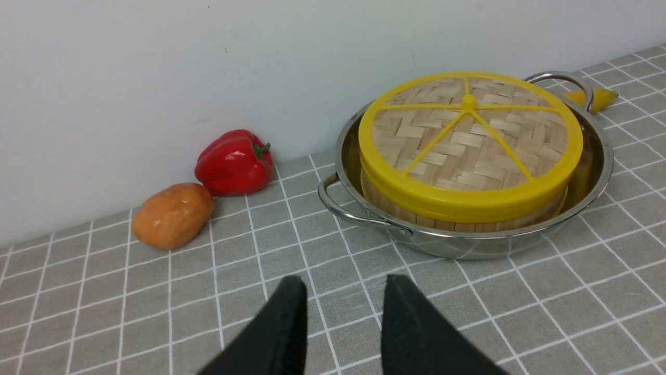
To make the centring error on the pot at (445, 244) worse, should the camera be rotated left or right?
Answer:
left
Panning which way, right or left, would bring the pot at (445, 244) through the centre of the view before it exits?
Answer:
right
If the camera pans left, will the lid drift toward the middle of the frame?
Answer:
no
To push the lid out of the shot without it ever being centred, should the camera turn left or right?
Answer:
left
